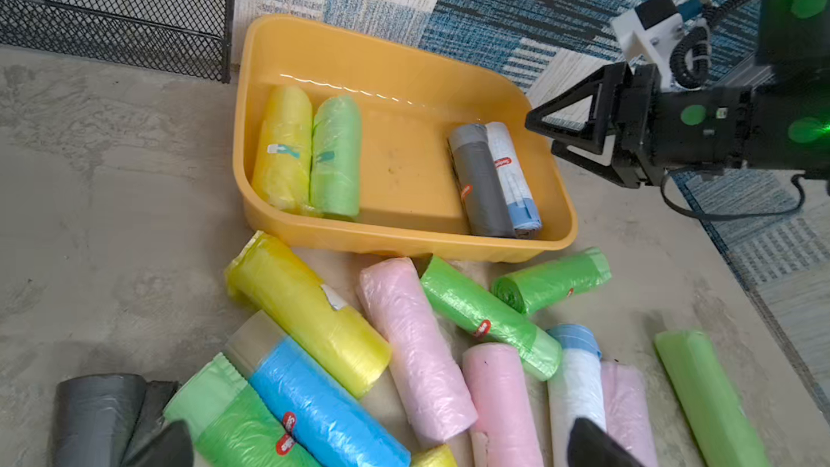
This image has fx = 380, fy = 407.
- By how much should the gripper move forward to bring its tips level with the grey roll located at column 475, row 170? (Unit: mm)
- 354 mm
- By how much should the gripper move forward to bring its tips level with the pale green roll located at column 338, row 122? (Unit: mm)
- 313 mm
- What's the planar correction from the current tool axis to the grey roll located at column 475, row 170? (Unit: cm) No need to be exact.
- right 11 cm, then down 7 cm
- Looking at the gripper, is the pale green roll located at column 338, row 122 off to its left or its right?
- left
